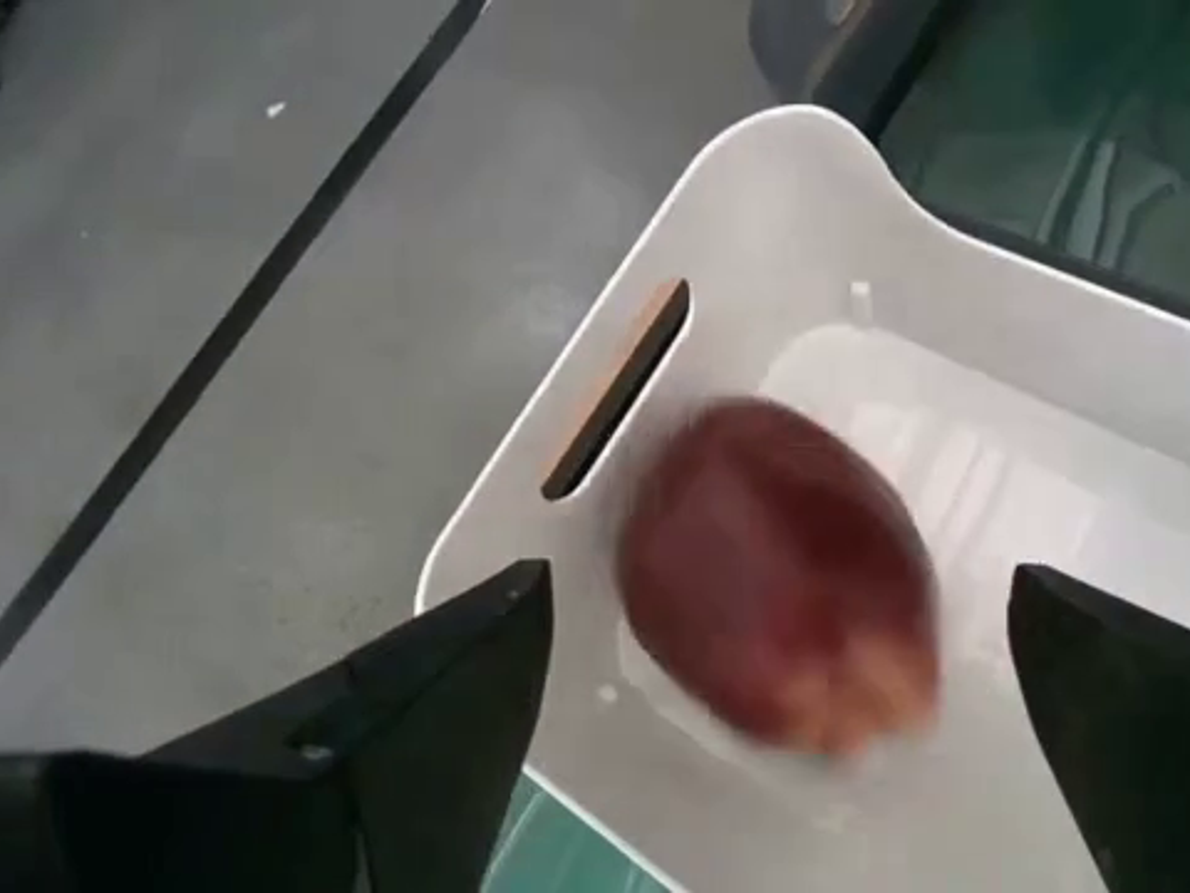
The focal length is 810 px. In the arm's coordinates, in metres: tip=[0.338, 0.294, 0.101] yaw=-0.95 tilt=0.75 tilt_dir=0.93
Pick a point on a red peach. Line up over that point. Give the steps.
Red peach: at (779, 576)
Where the gripper would land: (840, 641)
Error right in the picture ≈ -0.012 m
Error up in the picture ≈ 0.013 m
Picture right, in the arm's axes = (cos(yaw), sin(yaw)) = (cos(-0.95), sin(-0.95)) = (0.582, -0.813)
Picture up, in the arm's axes = (-sin(yaw), cos(yaw)) = (0.813, 0.582)
Move = error right · picture right + error up · picture up = -0.012 · (0.582, -0.813) + 0.013 · (0.813, 0.582) = (0.004, 0.017) m
Goal = tip + move = (0.338, 0.294) + (0.004, 0.017) = (0.342, 0.311) m
Length of the move = √(0.004² + 0.017²) = 0.017 m
Lined up before moving (within 0.02 m)? 0.017 < 0.02, so yes
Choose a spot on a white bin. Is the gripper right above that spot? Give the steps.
White bin: at (735, 172)
Where the gripper would land: (840, 641)
Error right in the picture ≈ -0.015 m
Error up in the picture ≈ 0.098 m
Picture right, in the arm's axes = (cos(yaw), sin(yaw)) = (cos(-0.95), sin(-0.95)) = (0.582, -0.813)
Picture up, in the arm's axes = (-sin(yaw), cos(yaw)) = (0.813, 0.582)
Move = error right · picture right + error up · picture up = -0.015 · (0.582, -0.813) + 0.098 · (0.813, 0.582) = (0.071, 0.069) m
Goal = tip + move = (0.338, 0.294) + (0.071, 0.069) = (0.409, 0.363) m
Length of the move = √(0.071² + 0.069²) = 0.099 m
Lined up (within 0.02 m)? 0.099 ≥ 0.02, so no
